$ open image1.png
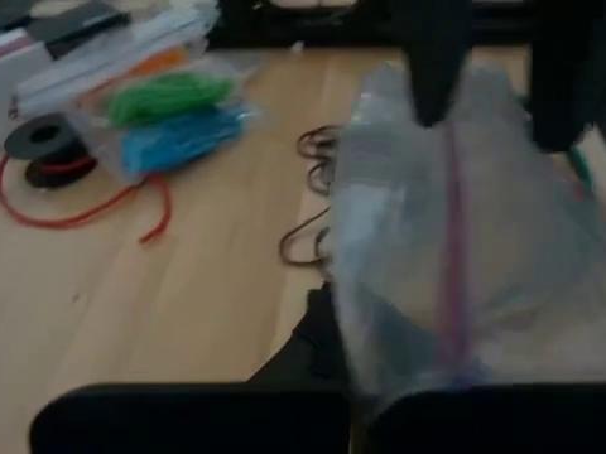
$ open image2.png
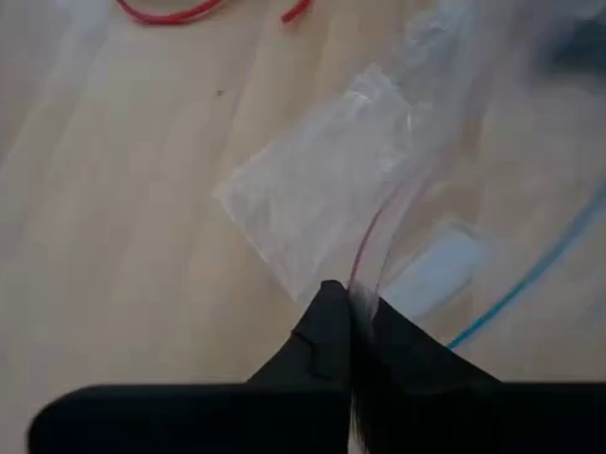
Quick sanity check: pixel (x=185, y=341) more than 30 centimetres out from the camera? No.
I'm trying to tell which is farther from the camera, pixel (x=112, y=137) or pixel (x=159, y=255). Pixel (x=112, y=137).
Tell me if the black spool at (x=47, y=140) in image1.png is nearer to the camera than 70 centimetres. Yes.
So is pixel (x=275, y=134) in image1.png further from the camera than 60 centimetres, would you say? No.
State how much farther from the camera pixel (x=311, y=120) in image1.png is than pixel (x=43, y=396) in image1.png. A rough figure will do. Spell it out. Sixteen centimetres.
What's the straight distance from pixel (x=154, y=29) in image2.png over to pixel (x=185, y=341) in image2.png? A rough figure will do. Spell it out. Twenty-two centimetres.
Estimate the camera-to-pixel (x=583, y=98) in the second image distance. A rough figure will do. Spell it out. Seventeen centimetres.
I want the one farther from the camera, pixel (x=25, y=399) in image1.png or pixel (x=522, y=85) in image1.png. Pixel (x=522, y=85) in image1.png.
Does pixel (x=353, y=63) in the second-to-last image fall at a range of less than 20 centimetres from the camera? No.
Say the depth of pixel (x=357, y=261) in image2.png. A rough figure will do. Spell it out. Seventeen centimetres.
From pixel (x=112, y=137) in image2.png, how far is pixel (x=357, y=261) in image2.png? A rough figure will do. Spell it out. Eighteen centimetres.
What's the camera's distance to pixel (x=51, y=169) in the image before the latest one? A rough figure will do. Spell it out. Thirty-six centimetres.
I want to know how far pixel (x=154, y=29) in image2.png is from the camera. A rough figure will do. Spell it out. Twenty-nine centimetres.
